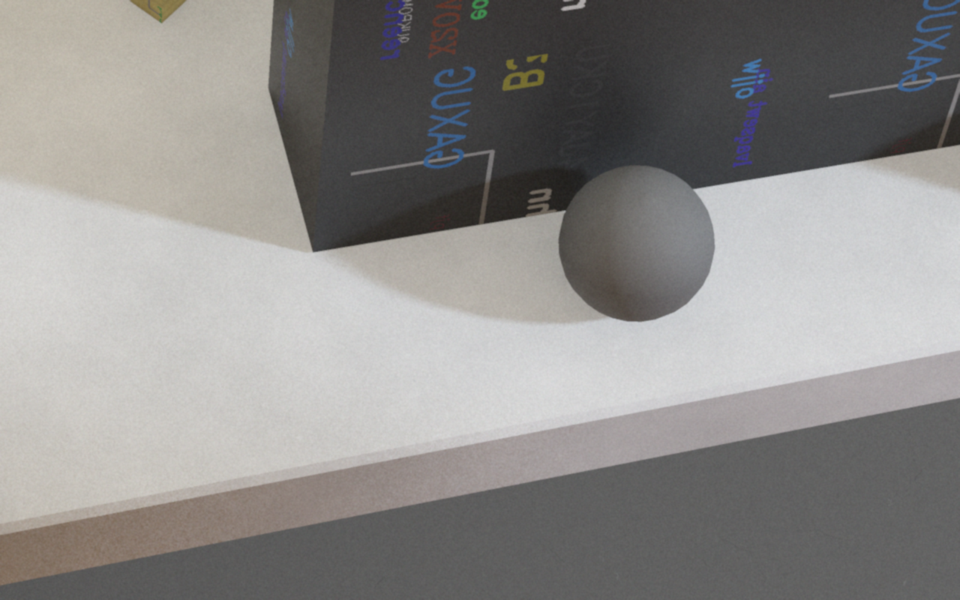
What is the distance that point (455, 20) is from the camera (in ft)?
2.92

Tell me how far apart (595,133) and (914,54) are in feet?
0.28

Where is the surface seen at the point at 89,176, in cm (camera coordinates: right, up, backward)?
(-10.2, 3.2, -96.8)

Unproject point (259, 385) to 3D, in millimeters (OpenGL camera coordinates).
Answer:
(-56, -21, -939)

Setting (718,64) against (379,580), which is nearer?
(718,64)

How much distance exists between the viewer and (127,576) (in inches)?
72.50

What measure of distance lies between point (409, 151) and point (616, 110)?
0.177 ft

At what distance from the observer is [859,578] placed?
1876 mm

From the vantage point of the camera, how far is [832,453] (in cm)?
191.4

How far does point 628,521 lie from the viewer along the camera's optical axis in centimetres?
188.2

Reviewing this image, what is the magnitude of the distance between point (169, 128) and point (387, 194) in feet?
0.23

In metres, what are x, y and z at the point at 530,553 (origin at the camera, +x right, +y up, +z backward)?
(0.025, -0.127, -1.868)

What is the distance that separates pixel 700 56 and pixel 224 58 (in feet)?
0.46

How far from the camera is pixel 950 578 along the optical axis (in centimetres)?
188.0

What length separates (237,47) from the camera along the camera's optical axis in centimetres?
99.4

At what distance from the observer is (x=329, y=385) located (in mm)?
940

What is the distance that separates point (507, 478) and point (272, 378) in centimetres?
6.7

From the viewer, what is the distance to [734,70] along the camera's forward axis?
93.8 centimetres

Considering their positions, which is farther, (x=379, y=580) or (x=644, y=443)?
(x=379, y=580)

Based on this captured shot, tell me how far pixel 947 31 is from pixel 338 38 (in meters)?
0.17

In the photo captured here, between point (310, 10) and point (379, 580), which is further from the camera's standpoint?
point (379, 580)
